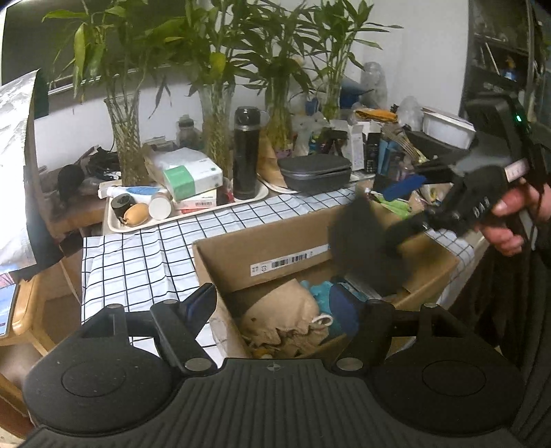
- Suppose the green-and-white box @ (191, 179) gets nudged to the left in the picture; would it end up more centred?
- no
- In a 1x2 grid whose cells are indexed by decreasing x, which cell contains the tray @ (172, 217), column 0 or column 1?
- column 1
